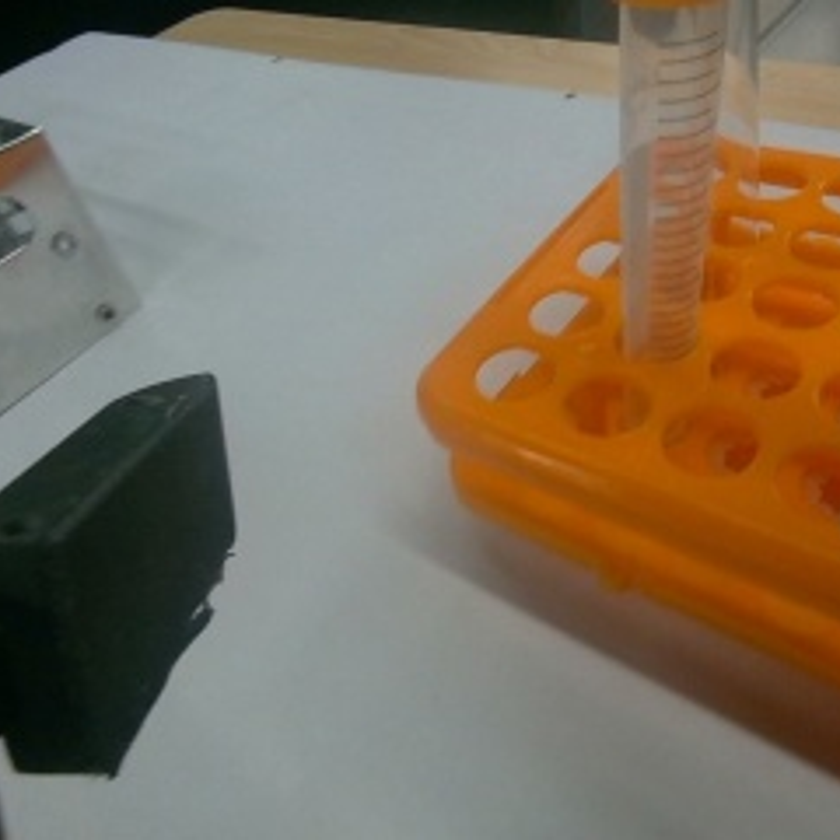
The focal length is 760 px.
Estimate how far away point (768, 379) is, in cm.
15.9
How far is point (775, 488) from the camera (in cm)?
13.7
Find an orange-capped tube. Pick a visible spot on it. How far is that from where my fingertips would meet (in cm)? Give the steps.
Where the fingertips would meet: pixel (545, 463), depth ≈ 11.2 cm
Orange-capped tube: pixel (673, 194), depth ≈ 13.4 cm
Forward = object depth - fingertip depth = 13.4 - 11.2 = 2.2 cm
Right of the fingertips ≈ 2.4 cm
Down from the fingertips ≈ -4.6 cm
Straight-line distance = sqrt(forward^2 + right^2 + down^2) = sqrt(2.2^2 + 2.4^2 + (-4.6)^2) = 5.6 cm
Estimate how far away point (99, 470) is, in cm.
7.2
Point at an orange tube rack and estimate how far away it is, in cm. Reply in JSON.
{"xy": [726, 488], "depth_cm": 13.8}
